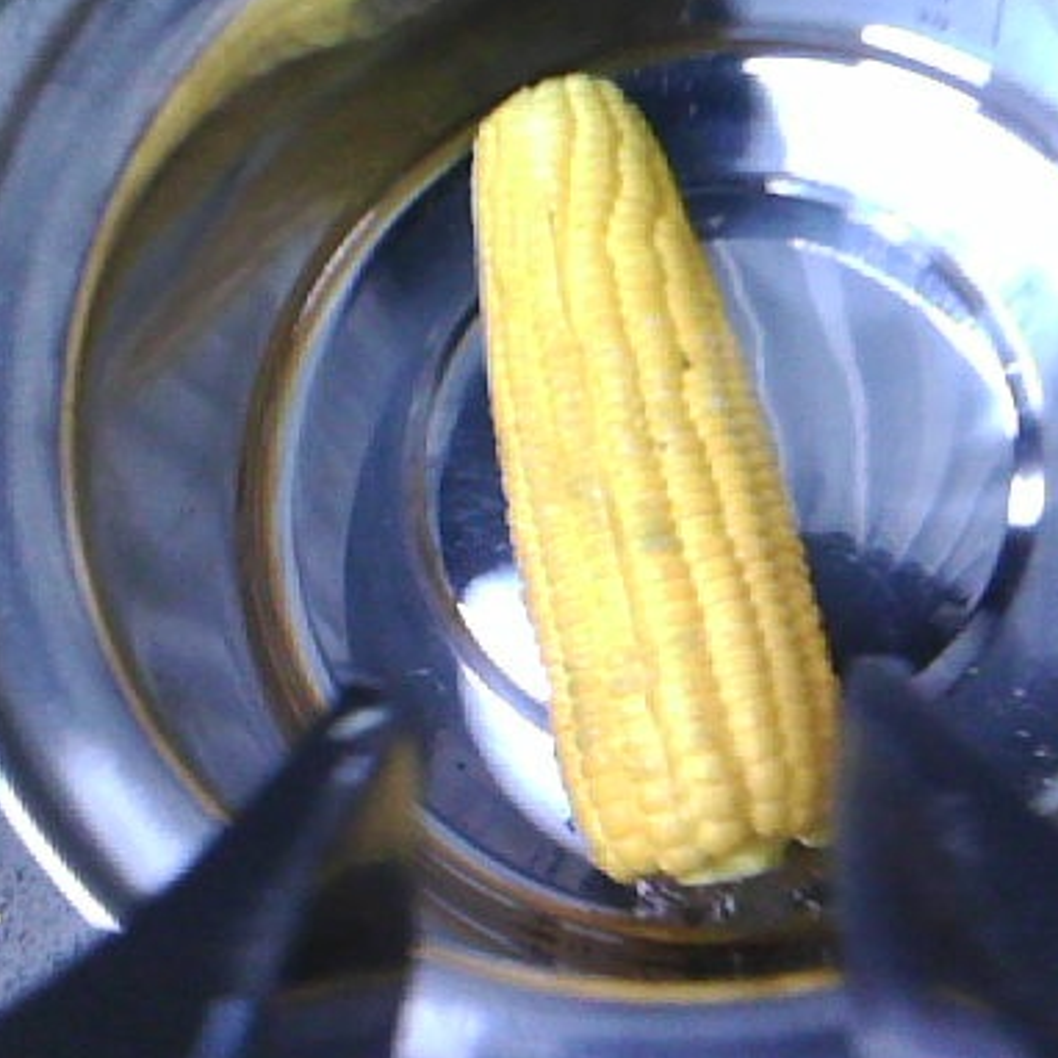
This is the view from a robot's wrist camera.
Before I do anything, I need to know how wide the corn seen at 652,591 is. 4.8 centimetres
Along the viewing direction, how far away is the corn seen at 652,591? 21.9 centimetres
